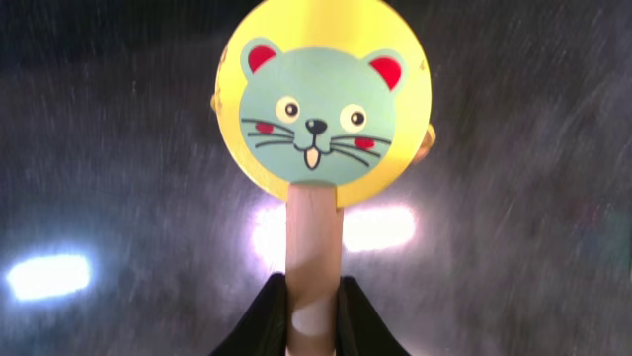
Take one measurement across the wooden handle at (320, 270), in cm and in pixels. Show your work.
Actual size ≈ 1.3 cm
Endpoints: (286, 269), (340, 271)
Size in pixels = √((340 - 286)² + (271 - 269)²) = 54 px
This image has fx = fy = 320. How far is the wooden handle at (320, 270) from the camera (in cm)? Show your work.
Depth = focal length × actual size / size in pixels = 320 × 1.3 / 54 = 7.7 cm
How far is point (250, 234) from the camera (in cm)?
23.1
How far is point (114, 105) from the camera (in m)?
0.21
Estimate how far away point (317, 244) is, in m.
0.08
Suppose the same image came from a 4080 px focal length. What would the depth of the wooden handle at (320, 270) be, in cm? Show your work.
Depth = focal length × actual size / size in pixels = 4080 × 1.3 / 54 = 98.2 cm
